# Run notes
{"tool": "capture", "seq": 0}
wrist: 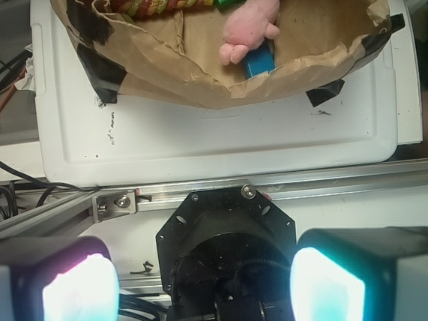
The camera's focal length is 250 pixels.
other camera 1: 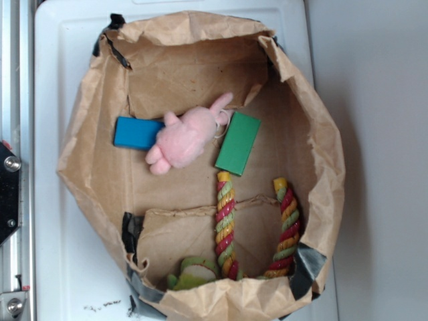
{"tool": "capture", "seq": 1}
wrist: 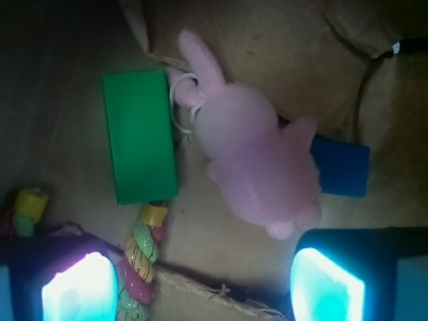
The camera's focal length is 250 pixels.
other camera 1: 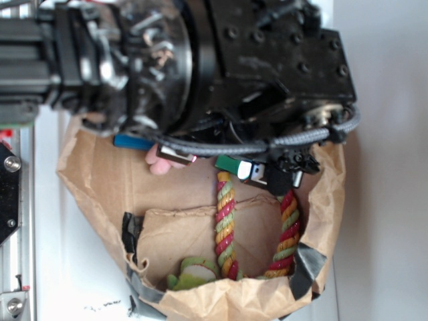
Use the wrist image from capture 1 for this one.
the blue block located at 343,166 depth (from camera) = 14.0cm.
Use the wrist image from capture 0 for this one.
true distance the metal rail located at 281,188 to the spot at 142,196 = 13.9cm.
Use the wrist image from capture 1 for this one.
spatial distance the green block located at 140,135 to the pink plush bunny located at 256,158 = 5.4cm.
